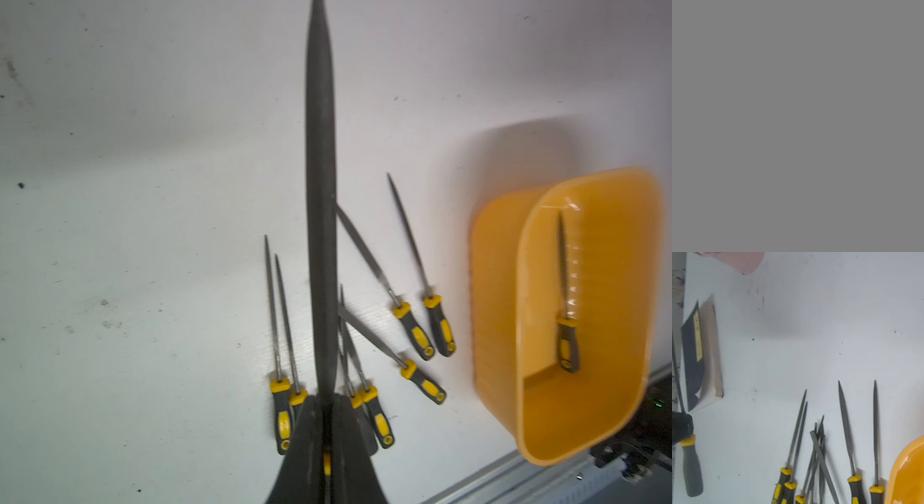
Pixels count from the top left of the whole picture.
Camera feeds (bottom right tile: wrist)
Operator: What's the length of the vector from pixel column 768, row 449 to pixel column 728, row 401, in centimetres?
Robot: 13.9 centimetres.
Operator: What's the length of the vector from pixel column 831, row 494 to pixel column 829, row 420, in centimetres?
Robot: 8.9 centimetres.
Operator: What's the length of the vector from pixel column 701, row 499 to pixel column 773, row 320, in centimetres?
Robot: 38.8 centimetres.
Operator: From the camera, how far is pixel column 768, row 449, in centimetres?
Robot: 39.8 centimetres.
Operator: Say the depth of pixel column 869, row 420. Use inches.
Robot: 10.5 inches.
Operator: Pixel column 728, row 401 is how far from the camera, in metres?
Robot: 0.490 metres.
